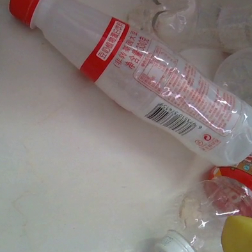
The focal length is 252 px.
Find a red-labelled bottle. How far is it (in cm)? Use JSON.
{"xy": [151, 88], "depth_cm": 17.0}
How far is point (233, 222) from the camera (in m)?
0.087
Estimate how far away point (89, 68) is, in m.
0.173
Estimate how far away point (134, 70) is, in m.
0.166
